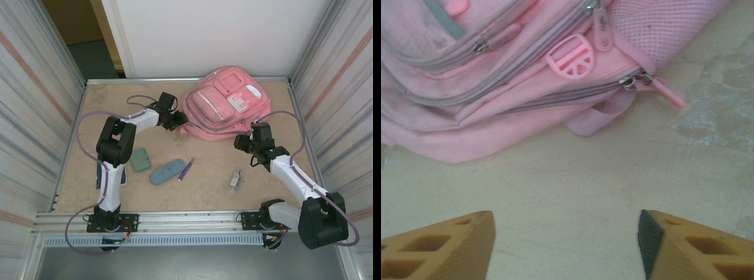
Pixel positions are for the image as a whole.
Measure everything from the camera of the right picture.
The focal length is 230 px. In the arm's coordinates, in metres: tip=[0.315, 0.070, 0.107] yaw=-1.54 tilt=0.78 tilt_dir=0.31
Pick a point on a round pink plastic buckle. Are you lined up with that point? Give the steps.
Round pink plastic buckle: at (571, 55)
Going straight down, the gripper lands at: (599, 212)
Error right in the image ≈ -0.009 m
Error up in the image ≈ 0.108 m
Image right, in the arm's axes = (cos(yaw), sin(yaw)) = (cos(-1.54), sin(-1.54)) = (0.031, -1.000)
Image up, in the arm's axes = (-sin(yaw), cos(yaw)) = (1.000, 0.031)
Move = error right · image right + error up · image up = -0.009 · (0.031, -1.000) + 0.108 · (1.000, 0.031) = (0.108, 0.012) m
Goal = tip + move = (0.315, 0.070) + (0.108, 0.012) = (0.423, 0.082) m
Length of the move = √(0.108² + 0.012²) = 0.109 m
Lined up (within 0.02 m)? 0.109 ≥ 0.02, so no
